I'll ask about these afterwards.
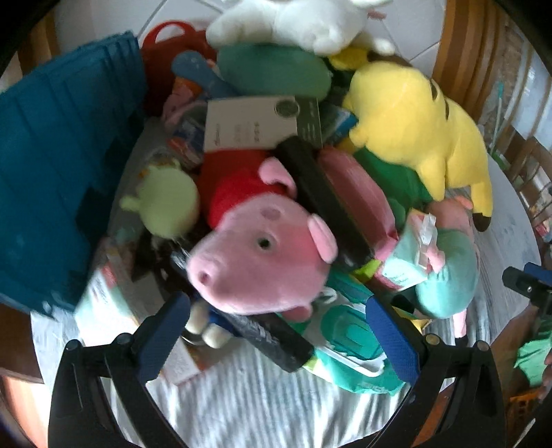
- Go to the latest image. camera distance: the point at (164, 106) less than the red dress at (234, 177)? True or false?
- False.
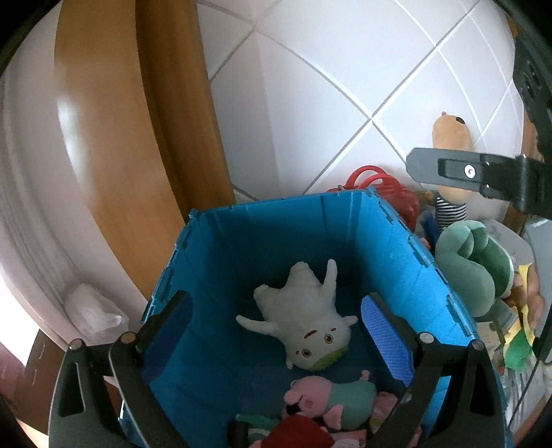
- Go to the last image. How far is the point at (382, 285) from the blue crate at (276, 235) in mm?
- Around 256 millimeters, point to point.
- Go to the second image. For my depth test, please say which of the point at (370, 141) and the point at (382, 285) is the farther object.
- That's the point at (370, 141).
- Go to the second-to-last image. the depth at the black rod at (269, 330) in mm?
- It's about 160 millimeters away.
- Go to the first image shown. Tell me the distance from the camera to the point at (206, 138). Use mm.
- 222 millimeters or so.
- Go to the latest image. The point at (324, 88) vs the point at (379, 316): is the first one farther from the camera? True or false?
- True.
